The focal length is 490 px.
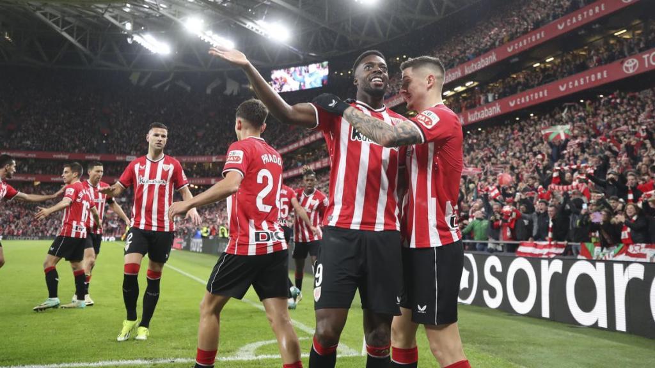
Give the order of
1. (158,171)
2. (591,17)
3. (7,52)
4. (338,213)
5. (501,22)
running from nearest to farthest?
(338,213), (158,171), (591,17), (501,22), (7,52)

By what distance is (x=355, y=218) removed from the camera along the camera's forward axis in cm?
292

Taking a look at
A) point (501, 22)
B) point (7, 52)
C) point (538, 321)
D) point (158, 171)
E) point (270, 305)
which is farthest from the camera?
point (7, 52)

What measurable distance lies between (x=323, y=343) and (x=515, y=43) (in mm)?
24899

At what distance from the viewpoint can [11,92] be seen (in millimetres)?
52375

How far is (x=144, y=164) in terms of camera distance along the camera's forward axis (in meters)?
6.04

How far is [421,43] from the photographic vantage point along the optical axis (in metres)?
36.8

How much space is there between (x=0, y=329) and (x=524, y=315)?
7.72 m

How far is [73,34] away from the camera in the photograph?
1688 inches

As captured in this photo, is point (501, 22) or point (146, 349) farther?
point (501, 22)

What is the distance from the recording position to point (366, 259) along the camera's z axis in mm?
2857

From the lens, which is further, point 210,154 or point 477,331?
point 210,154

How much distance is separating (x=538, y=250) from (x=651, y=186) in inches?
92.8

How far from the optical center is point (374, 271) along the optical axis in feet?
9.29

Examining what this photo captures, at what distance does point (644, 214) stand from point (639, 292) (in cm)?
225

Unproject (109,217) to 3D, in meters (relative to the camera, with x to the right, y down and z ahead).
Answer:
(-21.76, 3.34, 48.94)

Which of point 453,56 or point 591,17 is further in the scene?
point 453,56

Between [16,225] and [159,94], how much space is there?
793 inches

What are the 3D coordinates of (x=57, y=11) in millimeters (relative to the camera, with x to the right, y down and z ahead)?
(-19104, -12215, 34812)

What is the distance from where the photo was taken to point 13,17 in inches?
1554

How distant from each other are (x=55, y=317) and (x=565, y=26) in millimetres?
22489

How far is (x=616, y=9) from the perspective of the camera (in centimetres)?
1944

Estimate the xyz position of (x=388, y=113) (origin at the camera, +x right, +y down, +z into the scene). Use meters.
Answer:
(0.41, -0.48, 3.31)
